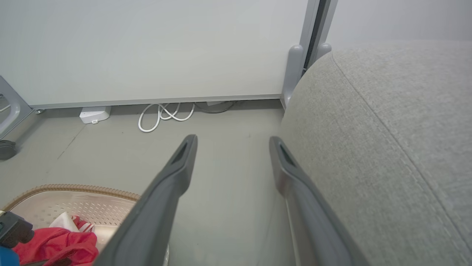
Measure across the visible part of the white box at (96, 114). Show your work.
Physical span ≈ 10.4 cm
Endpoints: (79, 116), (109, 114)
Span in pixels = √((109 - 79)² + (116 - 114)²) = 30 px
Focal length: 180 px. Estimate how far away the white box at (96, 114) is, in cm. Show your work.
Depth = focal length × physical span / span in pixels = 180 × 10.4 / 30 = 62.4 cm
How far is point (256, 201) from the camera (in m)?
0.444
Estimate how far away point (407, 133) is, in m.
0.131
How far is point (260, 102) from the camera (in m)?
0.721
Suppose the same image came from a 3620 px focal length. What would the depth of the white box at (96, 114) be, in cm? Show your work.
Depth = focal length × physical span / span in pixels = 3620 × 10.4 / 30 = 1254.9 cm
